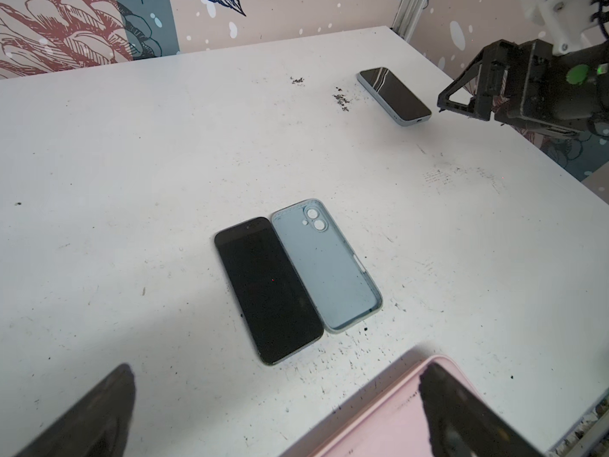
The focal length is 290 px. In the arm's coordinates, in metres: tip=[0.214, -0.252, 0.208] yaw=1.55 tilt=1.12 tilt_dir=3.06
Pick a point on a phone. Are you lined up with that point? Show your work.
Phone: pixel (281, 317)
Where the gripper would land if lowered straight down: (245, 422)
Offset right in the image ≈ 0.033 m
Offset up in the image ≈ 0.083 m
Image right, in the arm's axes = (cos(yaw), sin(yaw)) = (cos(1.55), sin(1.55)) = (0.021, 1.000)
Image up, in the arm's axes = (-sin(yaw), cos(yaw)) = (-1.000, 0.021)
Move = offset right · image right + offset up · image up = 0.033 · (0.021, 1.000) + 0.083 · (-1.000, 0.021) = (-0.082, 0.035) m
Target = tip + move = (0.214, -0.252) + (-0.082, 0.035) = (0.132, -0.217) m
Distance to move = √((-0.082)² + 0.035²) = 0.089 m
Lined up (within 0.02 m)? 0.089 ≥ 0.02, so no
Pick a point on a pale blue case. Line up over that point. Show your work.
Pale blue case: pixel (342, 288)
Where the gripper would land if lowered straight down: (245, 422)
Offset right in the image ≈ 0.104 m
Offset up in the image ≈ 0.116 m
Image right, in the arm's axes = (cos(yaw), sin(yaw)) = (cos(1.55), sin(1.55)) = (0.021, 1.000)
Image up, in the arm's axes = (-sin(yaw), cos(yaw)) = (-1.000, 0.021)
Move = offset right · image right + offset up · image up = 0.104 · (0.021, 1.000) + 0.116 · (-1.000, 0.021) = (-0.114, 0.106) m
Target = tip + move = (0.214, -0.252) + (-0.114, 0.106) = (0.100, -0.146) m
Distance to move = √((-0.114)² + 0.106²) = 0.156 m
Lined up before moving (within 0.02 m)? 0.156 ≥ 0.02, so no
